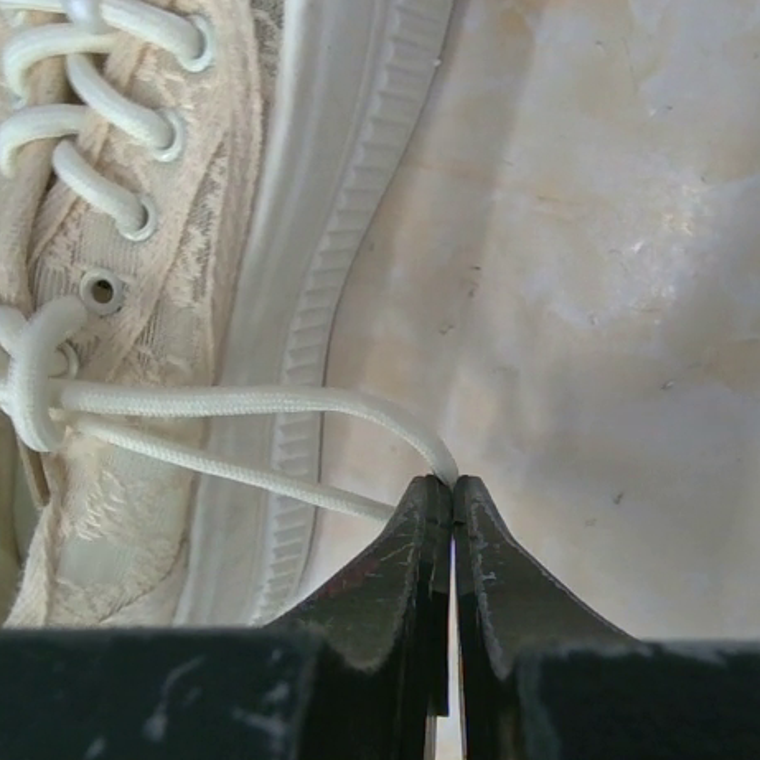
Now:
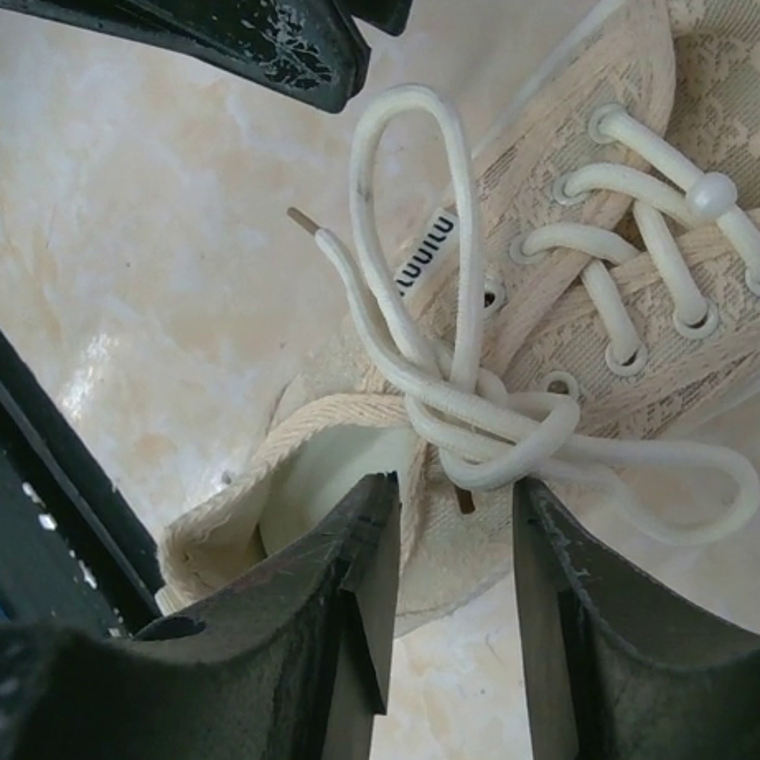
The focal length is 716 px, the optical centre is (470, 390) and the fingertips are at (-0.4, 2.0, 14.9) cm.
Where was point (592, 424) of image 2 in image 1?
[146, 306]
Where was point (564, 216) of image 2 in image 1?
[17, 118]
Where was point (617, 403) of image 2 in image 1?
[152, 270]
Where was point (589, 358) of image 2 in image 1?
[108, 242]
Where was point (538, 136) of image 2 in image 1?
out of view
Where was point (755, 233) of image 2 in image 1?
[148, 8]
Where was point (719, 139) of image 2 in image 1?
out of view
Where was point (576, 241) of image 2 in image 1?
[21, 133]
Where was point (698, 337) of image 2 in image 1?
[176, 153]
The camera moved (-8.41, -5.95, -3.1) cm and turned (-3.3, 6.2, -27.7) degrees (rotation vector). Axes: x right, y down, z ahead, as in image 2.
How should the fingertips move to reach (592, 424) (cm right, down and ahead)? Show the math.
In image 1: (146, 306)
Lens distortion: small
Without the rotation = (146, 306) rotated by (3.3, -6.2, 27.7) degrees = (138, 89)
Shift in x = 138 - 592 = -454 px
Pixels from centre = 138 - 470 = -332 px
Depth = (focal length * move right - pixels from centre * move ahead) / shift = (716 * (-8.41) - (-332) * (-3.1)) / (-454) = (-6021.56 - 1029.2) / (-454) = -7050.76 / (-454) = 15.5 cm
Right of the camera = (x - centre x) * depth / focal length = (592 - 470) * 15.5 / 716 = 2.6 cm
Down from the camera = (y - centre y) * depth / focal length = (424 - 390) * 15.5 / 716 = 0.7 cm
Offset = (right, down, depth) - fingertips = (2.6, 0.7, 15.5) - (-0.4, 2.0, 14.9) = (3.0, -1.3, 0.6) cm
Between the fingers? maybe
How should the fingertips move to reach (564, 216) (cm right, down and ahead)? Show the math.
In image 1: (17, 118)
Lens distortion: small
Without the rotation = (17, 118) rotated by (3.3, -6.2, 27.7) degrees = (99, -169)
Shift in x = 99 - 564 = -465 px
Pixels from centre = 99 - 470 = -371 px
Depth = (focal length * move right - pixels from centre * move ahead) / shift = (716 * (-8.41) - (-371) * (-3.1)) / (-465) = (-6021.56 - 1150.1) / (-465) = -7171.66 / (-465) = 15.4 cm
Right of the camera = (x - centre x) * depth / focal length = (564 - 470) * 15.4 / 716 = 2.0 cm
Down from the camera = (y - centre y) * depth / focal length = (216 - 390) * 15.4 / 716 = -3.7 cm
Offset = (right, down, depth) - fingertips = (2.0, -3.7, 15.4) - (-0.4, 2.0, 14.9) = (2.4, -5.7, 0.5) cm
Between the fingers? no
